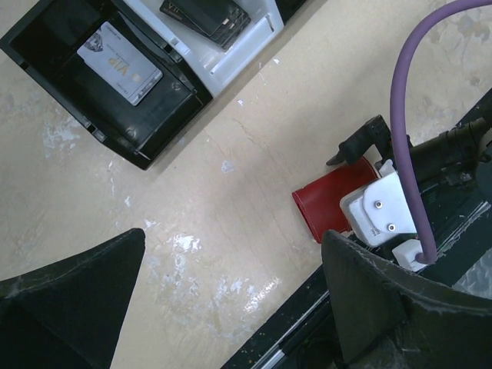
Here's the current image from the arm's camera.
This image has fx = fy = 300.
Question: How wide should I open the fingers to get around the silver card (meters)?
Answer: 0.055 m

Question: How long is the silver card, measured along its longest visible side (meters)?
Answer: 0.097 m

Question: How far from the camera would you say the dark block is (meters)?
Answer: 0.365 m

